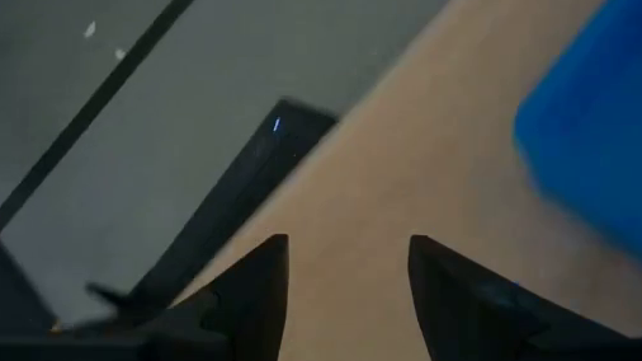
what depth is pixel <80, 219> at 110.1 centimetres.
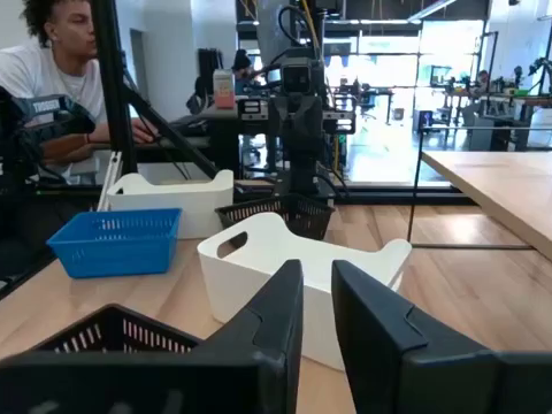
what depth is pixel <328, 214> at 60.2 centimetres.
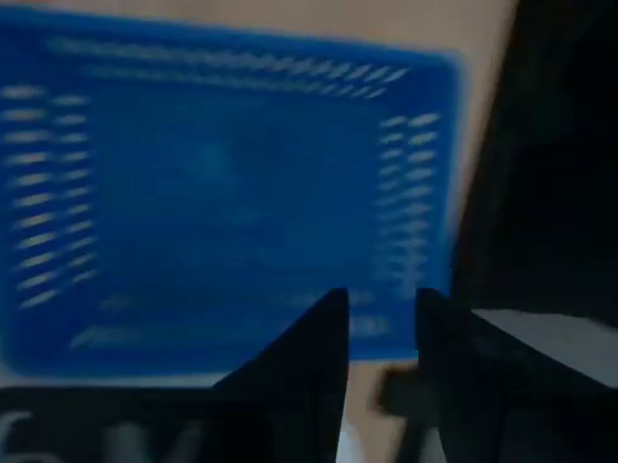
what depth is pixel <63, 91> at 17.2 centimetres.
